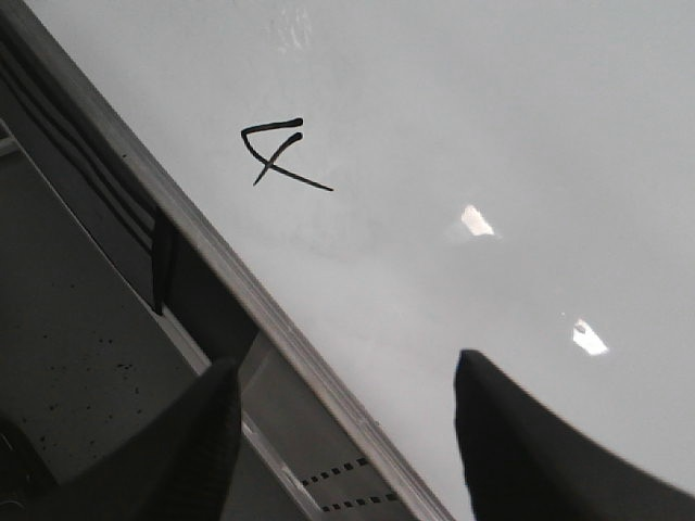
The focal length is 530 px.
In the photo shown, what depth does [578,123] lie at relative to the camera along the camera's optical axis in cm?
27.3

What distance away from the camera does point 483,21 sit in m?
0.28

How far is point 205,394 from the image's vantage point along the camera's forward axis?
9.4 centimetres

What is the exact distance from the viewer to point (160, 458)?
0.245 feet

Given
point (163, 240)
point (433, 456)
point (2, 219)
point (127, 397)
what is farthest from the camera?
point (2, 219)

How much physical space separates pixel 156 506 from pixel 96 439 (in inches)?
43.04

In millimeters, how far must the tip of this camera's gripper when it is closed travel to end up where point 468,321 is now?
198

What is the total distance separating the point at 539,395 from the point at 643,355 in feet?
0.19

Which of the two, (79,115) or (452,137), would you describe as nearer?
(452,137)

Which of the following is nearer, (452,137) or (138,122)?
(452,137)

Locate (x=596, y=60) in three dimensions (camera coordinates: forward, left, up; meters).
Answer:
(0.267, -0.122, 0.094)

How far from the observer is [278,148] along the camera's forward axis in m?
0.33

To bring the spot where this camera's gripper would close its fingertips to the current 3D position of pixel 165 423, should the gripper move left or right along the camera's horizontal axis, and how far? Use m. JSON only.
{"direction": "left", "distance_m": 0.030}

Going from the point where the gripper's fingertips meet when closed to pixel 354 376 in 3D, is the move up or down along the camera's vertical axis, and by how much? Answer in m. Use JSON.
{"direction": "down", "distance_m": 0.047}

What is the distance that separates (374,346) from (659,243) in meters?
0.16

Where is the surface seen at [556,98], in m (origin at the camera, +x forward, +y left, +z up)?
(0.275, -0.105, 0.078)

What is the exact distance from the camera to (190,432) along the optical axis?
0.08 metres

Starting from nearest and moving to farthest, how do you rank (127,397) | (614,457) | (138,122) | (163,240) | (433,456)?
(614,457), (433,456), (138,122), (163,240), (127,397)

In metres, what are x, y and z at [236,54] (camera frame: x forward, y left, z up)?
(0.335, 0.072, 0.122)

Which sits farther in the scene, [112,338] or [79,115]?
[112,338]

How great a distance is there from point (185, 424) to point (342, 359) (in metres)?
0.25

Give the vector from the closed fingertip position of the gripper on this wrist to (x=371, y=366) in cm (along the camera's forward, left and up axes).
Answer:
(21.0, -1.2, -4.0)

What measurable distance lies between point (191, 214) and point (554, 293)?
23.2 cm

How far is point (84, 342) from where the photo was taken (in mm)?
1079

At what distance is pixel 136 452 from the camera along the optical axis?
7.7 cm

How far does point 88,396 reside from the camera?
1035 mm

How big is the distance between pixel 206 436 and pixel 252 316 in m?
0.27
